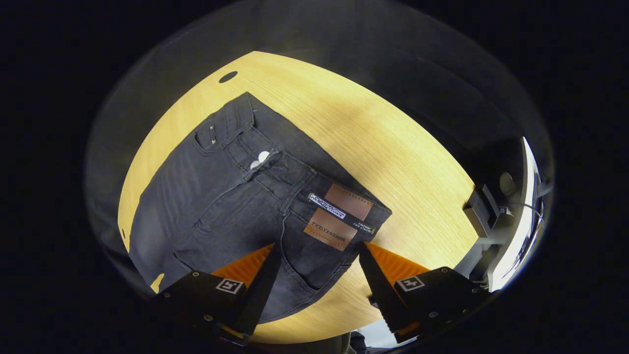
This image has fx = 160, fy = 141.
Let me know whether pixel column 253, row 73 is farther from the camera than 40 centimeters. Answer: Nope.
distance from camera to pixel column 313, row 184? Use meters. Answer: Somewhere near 0.155 meters.
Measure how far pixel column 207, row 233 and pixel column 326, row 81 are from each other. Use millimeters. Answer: Looks like 298 millimeters.
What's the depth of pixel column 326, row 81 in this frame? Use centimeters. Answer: It's 20.1 centimeters away.
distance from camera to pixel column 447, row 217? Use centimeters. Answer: Close to 13.7 centimeters.
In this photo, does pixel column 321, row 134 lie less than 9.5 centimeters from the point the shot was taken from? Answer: Nope.
